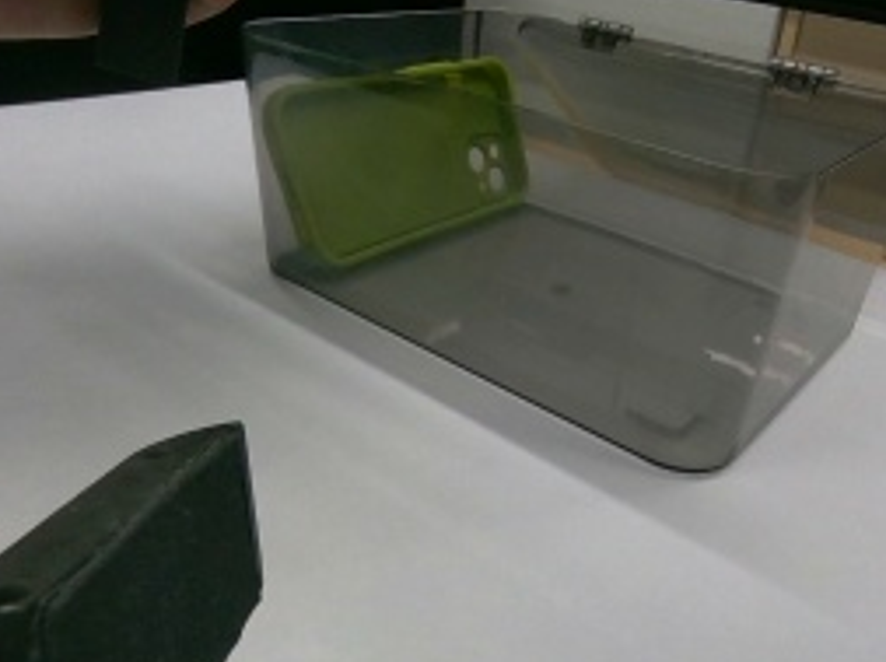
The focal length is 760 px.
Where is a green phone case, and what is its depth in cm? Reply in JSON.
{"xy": [397, 145], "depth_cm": 25.7}
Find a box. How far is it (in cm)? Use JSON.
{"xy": [583, 201], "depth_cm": 22.2}
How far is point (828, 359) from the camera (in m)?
0.313
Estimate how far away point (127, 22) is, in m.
0.245
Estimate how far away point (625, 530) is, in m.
0.221
